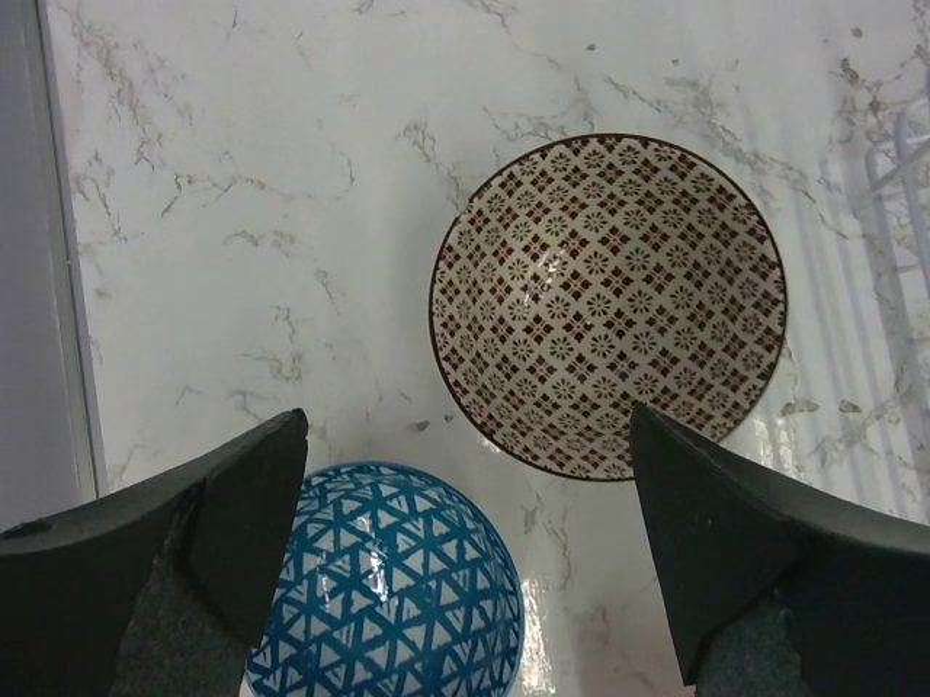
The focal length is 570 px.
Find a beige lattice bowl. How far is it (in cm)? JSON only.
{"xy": [608, 275], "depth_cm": 23.7}
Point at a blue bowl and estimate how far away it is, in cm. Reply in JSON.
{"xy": [398, 603], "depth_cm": 17.9}
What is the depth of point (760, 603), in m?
0.08
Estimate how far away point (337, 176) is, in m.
0.28
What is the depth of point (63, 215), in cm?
33.5
